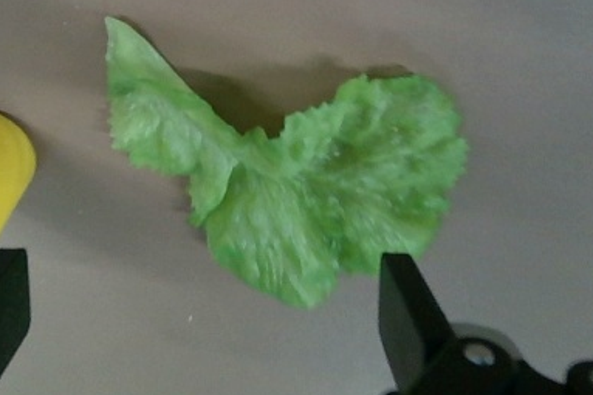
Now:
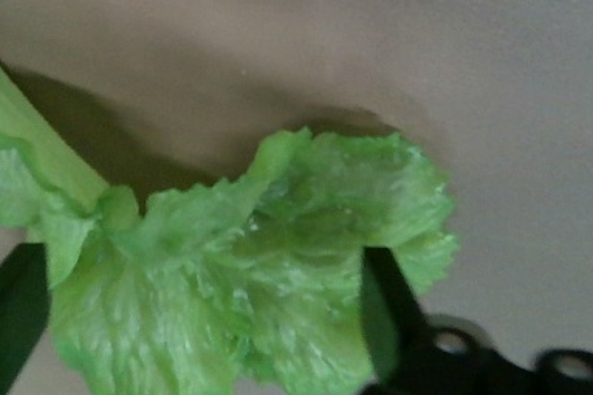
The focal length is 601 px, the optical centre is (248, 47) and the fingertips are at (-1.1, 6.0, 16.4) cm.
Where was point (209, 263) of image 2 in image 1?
[310, 181]
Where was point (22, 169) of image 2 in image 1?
[191, 130]
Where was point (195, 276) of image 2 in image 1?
[302, 191]
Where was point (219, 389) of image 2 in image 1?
[326, 271]
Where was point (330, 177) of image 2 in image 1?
[381, 107]
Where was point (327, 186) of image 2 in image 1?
[380, 113]
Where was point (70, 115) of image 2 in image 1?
[213, 93]
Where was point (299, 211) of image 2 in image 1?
[364, 133]
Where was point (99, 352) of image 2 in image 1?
[247, 249]
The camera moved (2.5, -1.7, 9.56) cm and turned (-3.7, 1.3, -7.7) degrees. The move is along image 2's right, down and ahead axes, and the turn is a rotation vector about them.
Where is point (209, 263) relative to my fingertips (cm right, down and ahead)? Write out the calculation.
Match in image 1: (310, 181)
Lens distortion: small
With the camera's turn undone = (310, 181) rotated by (3.7, -1.3, 7.7) degrees = (280, 147)
Disparity in y = 147 - 263 = -116 px
Pixels from centre = 147 - 47 = 100 px
Depth = (focal length × move down - pixels from centre × move ahead) / disparity = (601 × (-1.7) - 100 × 9.56) / (-116) = (-1021.7 - 956) / (-116) = -1977.7 / (-116) = 17.0 cm
Right of the camera = (x - centre x) × depth / focal length = (209 - 248) × 17.0 / 601 = -1.1 cm
Down from the camera = (y - centre y) × depth / focal length = (263 - 47) × 17.0 / 601 = 6.1 cm
Offset = (right, down, depth) - fingertips = (-1.1, 6.1, 17.0) - (-1.1, 6.0, 16.4) = (0.0, 0.1, 0.6) cm
Is that point where the fingertips would close? maybe
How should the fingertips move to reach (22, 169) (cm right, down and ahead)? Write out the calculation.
Match in image 1: (191, 130)
Lens distortion: small
With the camera's turn undone = (191, 130) rotated by (3.7, -1.3, 7.7) degrees = (170, 82)
Disparity in x = 170 - 22 = 148 px
Pixels from centre = 170 - 248 = -78 px
Depth = (focal length × move right - pixels from centre × move ahead) / disparity = (601 × 2.5 - (-78) × 9.56) / 148 = (1502.5 - (-745.68)) / 148 = 2248.18 / 148 = 15.2 cm
Right of the camera = (x - centre x) × depth / focal length = (22 - 248) × 15.2 / 601 = -5.7 cm
Down from the camera = (y - centre y) × depth / focal length = (169 - 47) × 15.2 / 601 = 3.1 cm
Offset = (right, down, depth) - fingertips = (-5.7, 3.1, 15.2) - (-1.1, 6.0, 16.4) = (-4.6, -2.9, -1.2) cm
Is that point where the fingertips would close? no
